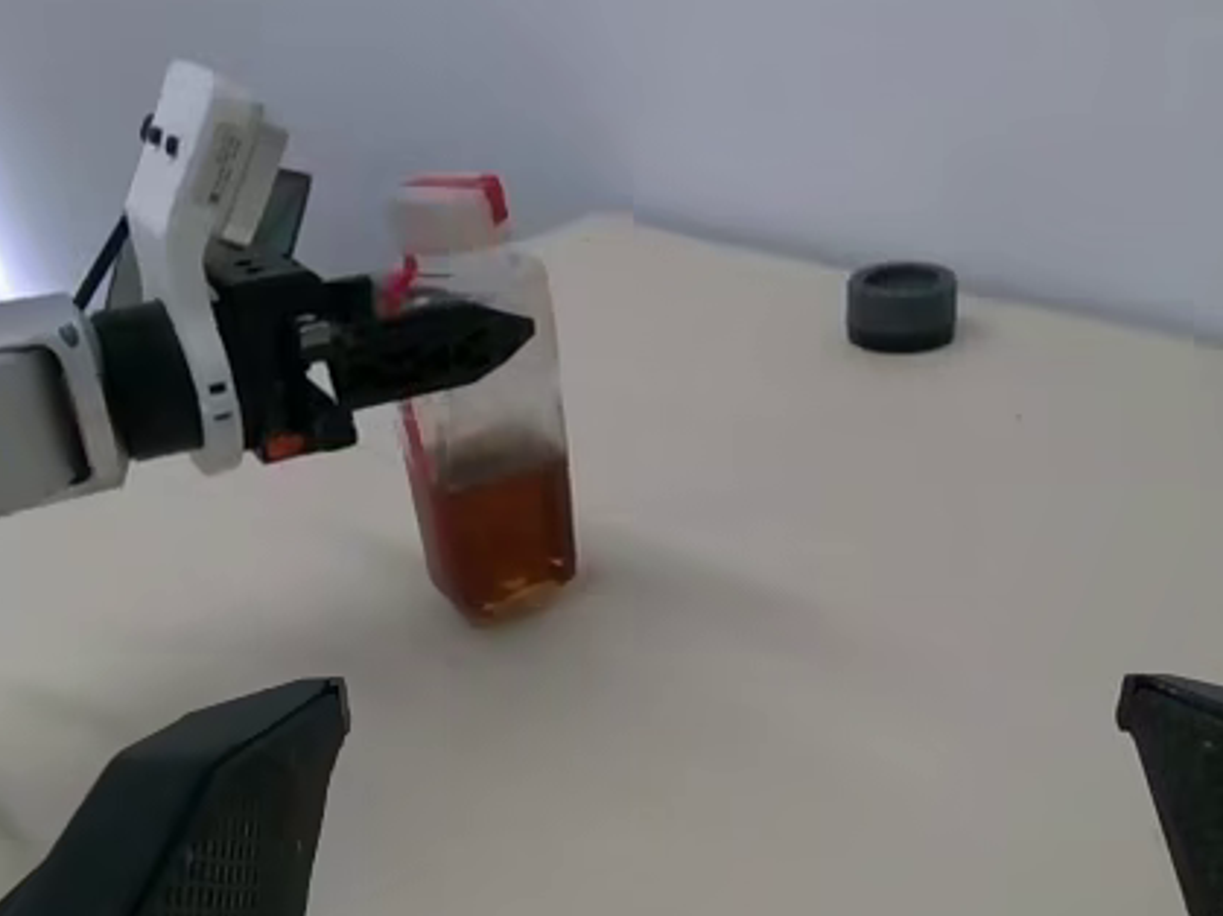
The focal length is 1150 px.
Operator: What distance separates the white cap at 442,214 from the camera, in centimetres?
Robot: About 36.9 centimetres
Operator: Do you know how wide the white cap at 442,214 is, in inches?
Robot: About 1.0 inches
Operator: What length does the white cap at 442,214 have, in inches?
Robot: About 1.5 inches
